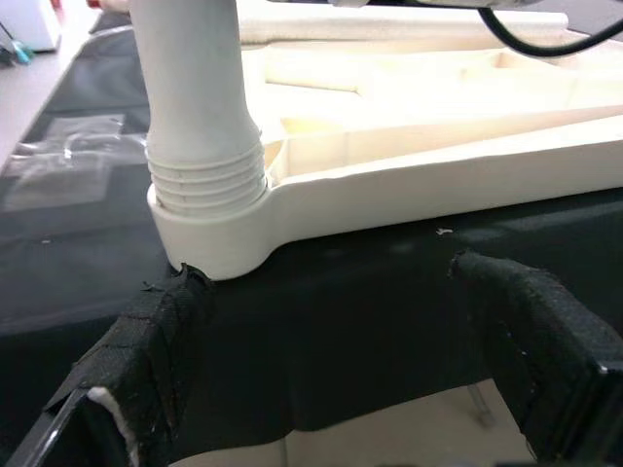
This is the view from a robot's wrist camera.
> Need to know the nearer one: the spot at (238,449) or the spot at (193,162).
The spot at (193,162)
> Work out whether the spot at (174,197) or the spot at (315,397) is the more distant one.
The spot at (315,397)
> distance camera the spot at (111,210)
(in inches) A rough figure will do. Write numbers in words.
Nine inches
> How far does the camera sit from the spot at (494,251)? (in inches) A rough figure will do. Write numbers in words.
Nine inches
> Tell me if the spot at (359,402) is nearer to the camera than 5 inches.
No
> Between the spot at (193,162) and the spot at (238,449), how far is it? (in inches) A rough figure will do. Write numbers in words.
Seven inches
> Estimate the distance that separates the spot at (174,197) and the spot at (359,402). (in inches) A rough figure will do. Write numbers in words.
Seven inches
